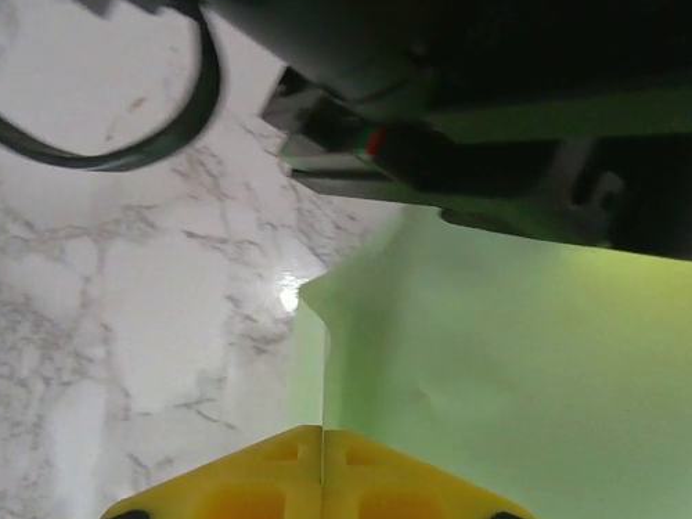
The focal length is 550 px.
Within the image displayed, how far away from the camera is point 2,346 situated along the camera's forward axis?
16.7 cm

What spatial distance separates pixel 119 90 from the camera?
0.203 meters

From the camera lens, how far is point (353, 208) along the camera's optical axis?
6.10 inches

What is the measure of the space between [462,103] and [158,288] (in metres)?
0.127

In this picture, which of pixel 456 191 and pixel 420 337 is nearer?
pixel 456 191

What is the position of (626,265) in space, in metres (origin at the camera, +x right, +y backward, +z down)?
(0.065, -0.130, 0.001)

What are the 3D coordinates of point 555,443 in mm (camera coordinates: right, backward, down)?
(45, -119, 39)

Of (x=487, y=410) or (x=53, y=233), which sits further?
(x=53, y=233)

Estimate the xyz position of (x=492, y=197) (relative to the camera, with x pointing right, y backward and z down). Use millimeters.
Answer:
(18, -70, -8)

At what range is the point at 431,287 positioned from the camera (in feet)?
0.457

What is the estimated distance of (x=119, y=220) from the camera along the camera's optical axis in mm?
176

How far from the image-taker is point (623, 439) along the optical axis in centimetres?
11.6

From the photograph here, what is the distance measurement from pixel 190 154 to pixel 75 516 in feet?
0.366

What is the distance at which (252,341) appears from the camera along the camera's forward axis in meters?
0.146

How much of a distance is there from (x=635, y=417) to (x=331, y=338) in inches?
2.75

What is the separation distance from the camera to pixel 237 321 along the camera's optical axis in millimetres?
149

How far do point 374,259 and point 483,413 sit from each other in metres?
0.047

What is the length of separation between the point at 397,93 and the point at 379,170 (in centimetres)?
1.6

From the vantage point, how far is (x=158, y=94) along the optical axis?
196mm

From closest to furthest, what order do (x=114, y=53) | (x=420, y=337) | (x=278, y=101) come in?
(x=278, y=101) < (x=420, y=337) < (x=114, y=53)

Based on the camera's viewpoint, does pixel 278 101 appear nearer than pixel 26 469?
Yes

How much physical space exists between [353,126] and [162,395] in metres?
0.097

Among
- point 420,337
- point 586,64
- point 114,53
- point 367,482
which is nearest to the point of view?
point 586,64
